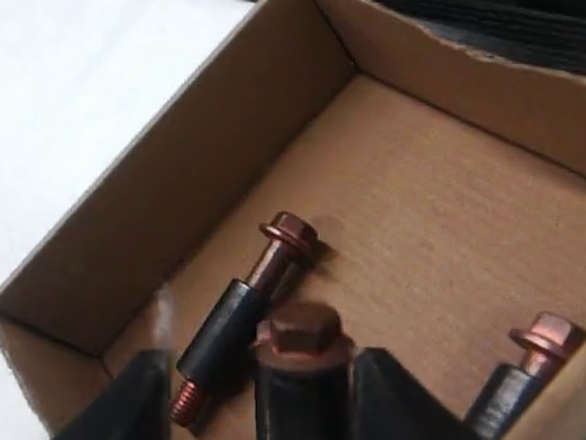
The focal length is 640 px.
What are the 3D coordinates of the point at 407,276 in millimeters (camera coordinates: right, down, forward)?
(34, 17, 192)

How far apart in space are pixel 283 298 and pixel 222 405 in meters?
0.039

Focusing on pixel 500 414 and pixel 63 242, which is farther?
pixel 63 242

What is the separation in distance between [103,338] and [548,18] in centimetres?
19.1

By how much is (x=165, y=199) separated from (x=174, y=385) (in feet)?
0.210

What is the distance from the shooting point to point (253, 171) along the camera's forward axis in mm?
239

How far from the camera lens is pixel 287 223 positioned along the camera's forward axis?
0.206 m

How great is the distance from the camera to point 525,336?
15.5cm

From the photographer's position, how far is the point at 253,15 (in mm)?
210

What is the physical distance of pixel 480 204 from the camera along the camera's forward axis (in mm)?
192

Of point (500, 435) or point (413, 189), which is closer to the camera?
point (500, 435)

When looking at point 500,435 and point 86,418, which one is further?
point 500,435

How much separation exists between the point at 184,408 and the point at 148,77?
0.180 m

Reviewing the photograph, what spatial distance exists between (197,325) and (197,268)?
23 millimetres

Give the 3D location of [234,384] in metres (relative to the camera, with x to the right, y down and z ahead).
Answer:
(-0.019, 0.052, 0.201)

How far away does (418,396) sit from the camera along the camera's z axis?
0.328 ft

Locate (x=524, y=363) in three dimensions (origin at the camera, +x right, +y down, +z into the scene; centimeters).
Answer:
(5.4, 3.4, 15.3)

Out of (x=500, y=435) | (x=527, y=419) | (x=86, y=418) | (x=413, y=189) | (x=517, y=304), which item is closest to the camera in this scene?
(x=86, y=418)

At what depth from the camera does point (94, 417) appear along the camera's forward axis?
0.286 feet

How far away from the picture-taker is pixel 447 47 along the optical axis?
17.1cm

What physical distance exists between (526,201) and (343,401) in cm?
8.3

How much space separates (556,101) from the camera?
0.153 metres

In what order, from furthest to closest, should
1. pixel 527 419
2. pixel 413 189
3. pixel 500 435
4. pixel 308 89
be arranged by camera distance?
pixel 308 89 > pixel 413 189 > pixel 500 435 > pixel 527 419
